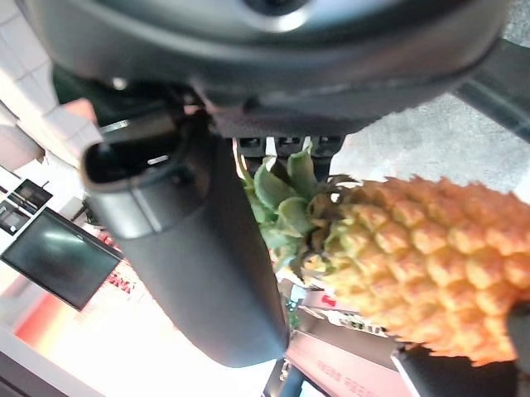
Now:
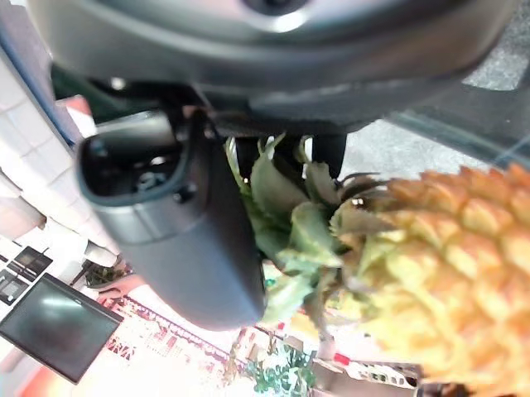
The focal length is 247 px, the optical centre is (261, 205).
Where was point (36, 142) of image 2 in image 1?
[30, 66]
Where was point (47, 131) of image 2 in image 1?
[42, 56]
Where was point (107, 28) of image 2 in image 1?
on the gripper
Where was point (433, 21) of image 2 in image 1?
on the gripper
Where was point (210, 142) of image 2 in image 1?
on the gripper
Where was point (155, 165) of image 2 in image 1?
on the gripper
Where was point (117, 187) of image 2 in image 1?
on the gripper
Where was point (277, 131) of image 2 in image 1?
on the gripper
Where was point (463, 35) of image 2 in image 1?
on the gripper
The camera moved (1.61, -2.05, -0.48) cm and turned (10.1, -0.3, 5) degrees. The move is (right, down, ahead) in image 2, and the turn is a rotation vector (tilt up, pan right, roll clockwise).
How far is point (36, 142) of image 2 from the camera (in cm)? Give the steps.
Same point in image 1: (30, 66)
Lens distortion: small
Without the rotation = (30, 66) rotated by (-10.1, 0.3, -5) degrees = (40, 137)
Disparity in y = 137 - 142 = -5 px, too small to triangulate
Depth by eye ≈ 116.2 cm
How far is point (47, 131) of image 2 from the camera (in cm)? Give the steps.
Same point in image 1: (42, 56)
Lens distortion: small
Without the rotation = (42, 56) rotated by (-10.1, 0.3, -5) degrees = (52, 128)
Disparity in x = 52 - 47 = 5 px, too small to triangulate
Depth by eye ≈ 119.2 cm
